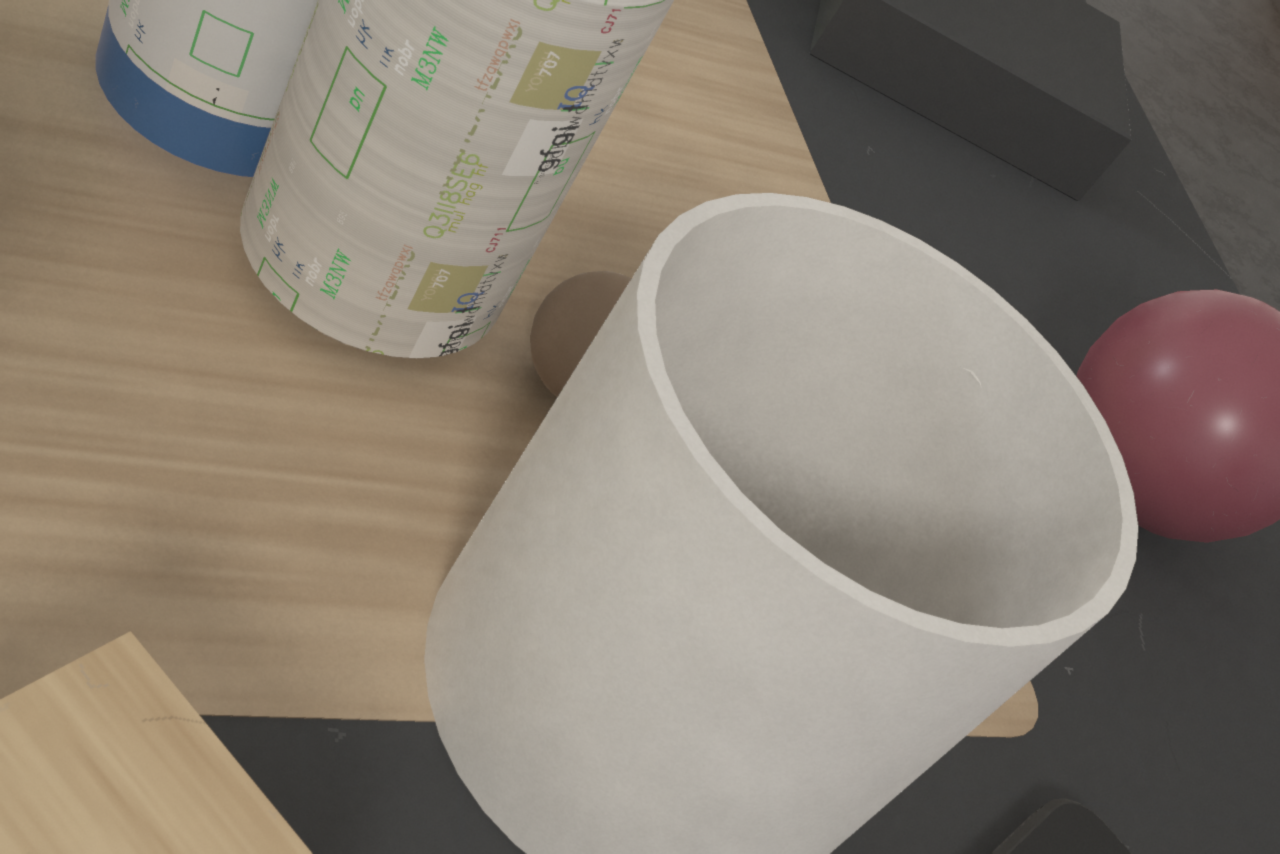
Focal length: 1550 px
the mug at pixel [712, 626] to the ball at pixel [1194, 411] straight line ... 8 in.
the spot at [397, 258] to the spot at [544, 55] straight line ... 2 in.
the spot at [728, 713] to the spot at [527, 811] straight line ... 2 in.
